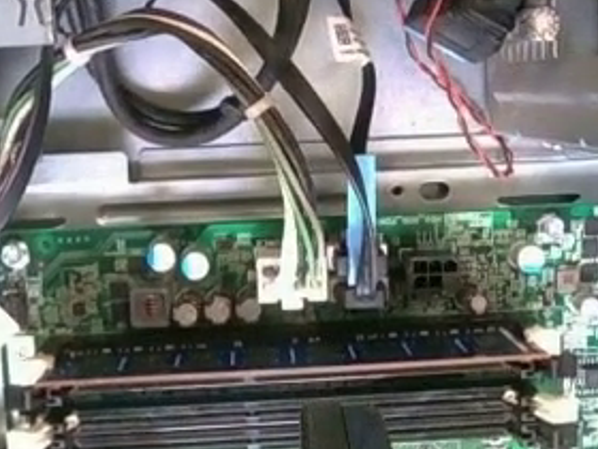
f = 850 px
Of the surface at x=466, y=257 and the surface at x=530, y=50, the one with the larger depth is the surface at x=466, y=257.
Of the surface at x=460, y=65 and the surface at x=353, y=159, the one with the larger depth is the surface at x=460, y=65.
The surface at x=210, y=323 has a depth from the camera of twenty-four centimetres.
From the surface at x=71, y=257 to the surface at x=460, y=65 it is thirteen centimetres.
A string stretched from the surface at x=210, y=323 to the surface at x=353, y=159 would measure seven centimetres.
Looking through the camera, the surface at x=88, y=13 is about twenty-three centimetres away.
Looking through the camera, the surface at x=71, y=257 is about twenty-five centimetres away.
